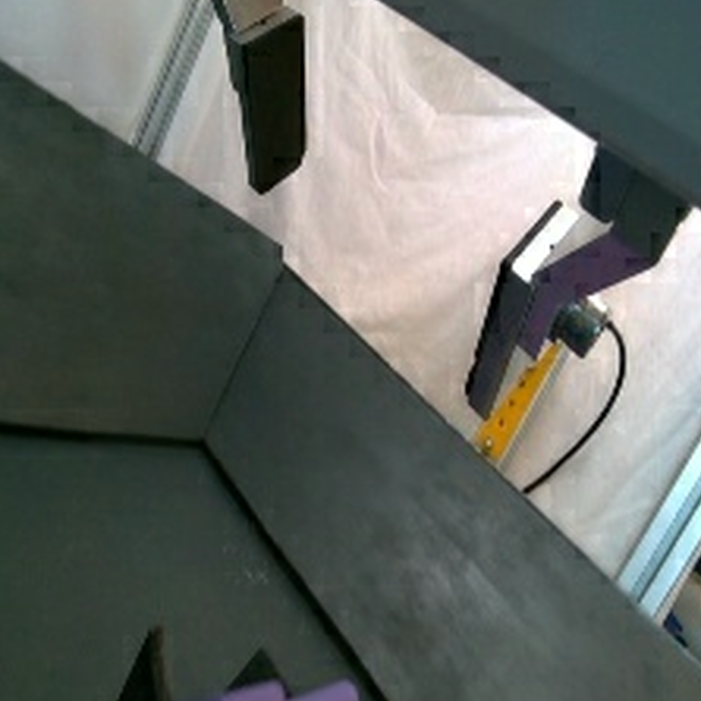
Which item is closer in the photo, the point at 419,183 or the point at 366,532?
the point at 366,532

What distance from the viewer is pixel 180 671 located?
28.7 centimetres

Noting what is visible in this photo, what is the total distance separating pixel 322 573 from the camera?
0.422 metres

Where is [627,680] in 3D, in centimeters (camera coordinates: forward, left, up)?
(38.8, -21.9, -19.6)

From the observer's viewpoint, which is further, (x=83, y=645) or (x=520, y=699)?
(x=520, y=699)

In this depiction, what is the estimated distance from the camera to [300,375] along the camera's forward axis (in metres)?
0.541

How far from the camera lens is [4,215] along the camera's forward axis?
351 mm

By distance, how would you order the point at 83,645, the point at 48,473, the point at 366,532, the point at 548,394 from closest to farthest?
the point at 83,645 → the point at 48,473 → the point at 366,532 → the point at 548,394

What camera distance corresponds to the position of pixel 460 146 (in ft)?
2.205

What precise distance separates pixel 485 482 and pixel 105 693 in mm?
349

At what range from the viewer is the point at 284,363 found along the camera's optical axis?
1.805ft

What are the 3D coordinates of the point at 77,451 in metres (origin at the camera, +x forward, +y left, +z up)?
(0.376, 0.213, -0.059)

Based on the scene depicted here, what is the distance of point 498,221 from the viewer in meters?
0.616

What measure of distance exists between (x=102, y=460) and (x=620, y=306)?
0.530 meters

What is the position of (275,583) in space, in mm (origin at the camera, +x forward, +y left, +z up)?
(412, 64, -148)

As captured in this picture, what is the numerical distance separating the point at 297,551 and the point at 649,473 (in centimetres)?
36.5

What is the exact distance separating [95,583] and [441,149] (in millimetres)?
574

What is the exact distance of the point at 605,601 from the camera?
42.1 cm

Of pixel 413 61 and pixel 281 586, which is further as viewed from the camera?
pixel 413 61

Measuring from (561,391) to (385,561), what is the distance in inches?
10.60

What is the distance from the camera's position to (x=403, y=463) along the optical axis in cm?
48.7

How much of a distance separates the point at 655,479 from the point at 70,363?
0.555m

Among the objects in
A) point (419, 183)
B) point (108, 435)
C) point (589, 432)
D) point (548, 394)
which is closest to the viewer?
point (108, 435)
